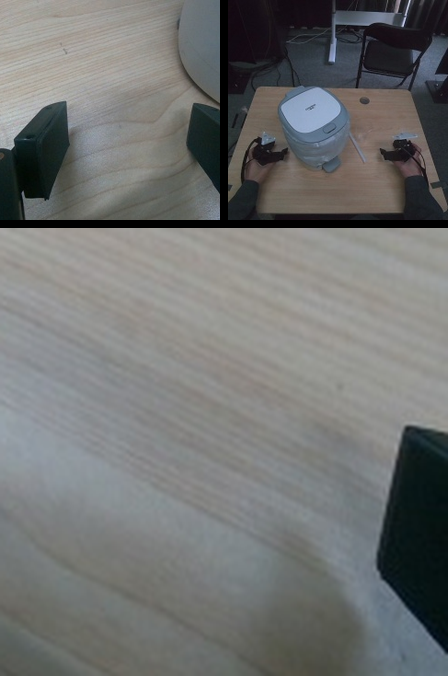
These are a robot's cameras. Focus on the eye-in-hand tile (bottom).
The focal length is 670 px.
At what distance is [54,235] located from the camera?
0.439 feet

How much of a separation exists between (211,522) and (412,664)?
37mm

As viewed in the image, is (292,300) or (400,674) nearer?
(400,674)

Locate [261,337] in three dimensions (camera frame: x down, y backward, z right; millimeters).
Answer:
(-22, -134, 6)

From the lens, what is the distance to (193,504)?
0.380 feet

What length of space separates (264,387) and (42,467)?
0.144ft

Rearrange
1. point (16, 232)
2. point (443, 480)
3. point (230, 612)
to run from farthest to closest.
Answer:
1. point (16, 232)
2. point (230, 612)
3. point (443, 480)

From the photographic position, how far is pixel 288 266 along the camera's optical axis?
14.3 cm

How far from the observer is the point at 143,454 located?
117 mm

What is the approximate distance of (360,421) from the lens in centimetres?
13.0

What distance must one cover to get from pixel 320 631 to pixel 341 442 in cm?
3.4

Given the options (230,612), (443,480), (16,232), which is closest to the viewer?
(443,480)

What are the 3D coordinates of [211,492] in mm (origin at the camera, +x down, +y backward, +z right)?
(7, -118, -3)

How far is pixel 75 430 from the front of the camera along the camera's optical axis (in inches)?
4.59

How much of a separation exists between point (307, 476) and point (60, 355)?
0.049 m

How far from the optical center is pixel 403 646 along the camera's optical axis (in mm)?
114

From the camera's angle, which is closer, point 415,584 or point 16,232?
point 415,584

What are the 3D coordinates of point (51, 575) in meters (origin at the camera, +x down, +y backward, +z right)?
(0.020, -0.105, -0.028)

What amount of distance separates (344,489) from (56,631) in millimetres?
55

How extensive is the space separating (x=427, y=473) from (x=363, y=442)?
0.123 feet

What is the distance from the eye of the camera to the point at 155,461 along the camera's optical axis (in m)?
0.118

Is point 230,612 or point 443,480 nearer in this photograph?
point 443,480

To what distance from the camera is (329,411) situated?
13.0 cm
